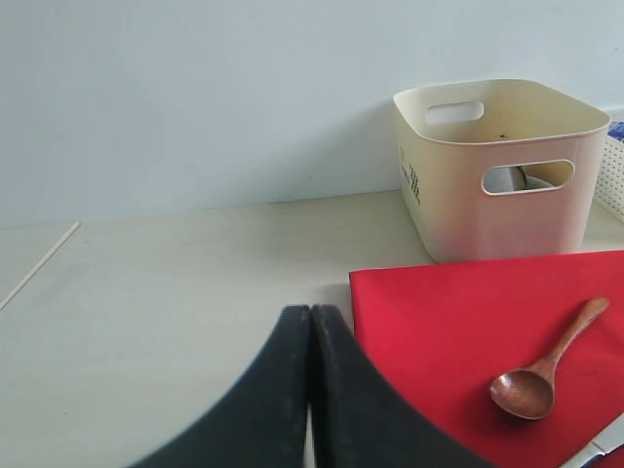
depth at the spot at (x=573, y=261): 45.4 cm
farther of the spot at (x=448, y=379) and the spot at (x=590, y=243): The spot at (x=590, y=243)
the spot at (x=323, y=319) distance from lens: 10.6 cm
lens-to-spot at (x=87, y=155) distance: 64.3 cm
